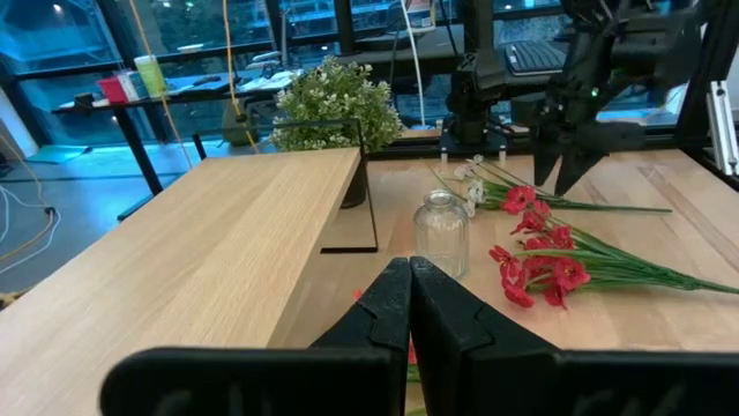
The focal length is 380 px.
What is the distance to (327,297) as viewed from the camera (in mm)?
443

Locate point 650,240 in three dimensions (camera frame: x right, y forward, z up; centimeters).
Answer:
(34.5, 45.8, -3.6)

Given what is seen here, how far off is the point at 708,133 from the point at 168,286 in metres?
0.822

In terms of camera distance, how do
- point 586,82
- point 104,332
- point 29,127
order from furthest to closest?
point 29,127 > point 586,82 > point 104,332

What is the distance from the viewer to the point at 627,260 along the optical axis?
38.5 centimetres

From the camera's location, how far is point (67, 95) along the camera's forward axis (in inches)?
155.79

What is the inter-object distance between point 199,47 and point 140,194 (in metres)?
1.498

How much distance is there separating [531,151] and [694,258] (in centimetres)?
34.5

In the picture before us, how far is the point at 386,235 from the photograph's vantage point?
21.43 inches

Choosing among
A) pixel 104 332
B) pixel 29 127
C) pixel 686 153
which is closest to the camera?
pixel 104 332

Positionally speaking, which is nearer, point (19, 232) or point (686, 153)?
point (686, 153)

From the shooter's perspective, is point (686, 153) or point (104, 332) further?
point (686, 153)

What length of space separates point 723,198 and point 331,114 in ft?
1.838

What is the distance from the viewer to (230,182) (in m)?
0.396

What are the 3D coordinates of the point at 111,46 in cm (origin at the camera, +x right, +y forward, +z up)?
(-261.4, 368.8, 164.6)

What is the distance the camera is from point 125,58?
372.6cm

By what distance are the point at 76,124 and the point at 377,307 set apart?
525.9cm

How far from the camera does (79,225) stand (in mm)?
2813

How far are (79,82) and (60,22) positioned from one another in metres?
0.562

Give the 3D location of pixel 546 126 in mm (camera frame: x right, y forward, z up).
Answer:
(243, 520, 119)

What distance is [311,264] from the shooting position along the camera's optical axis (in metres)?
0.264

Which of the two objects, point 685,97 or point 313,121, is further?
point 685,97

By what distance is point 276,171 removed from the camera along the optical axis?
402 millimetres
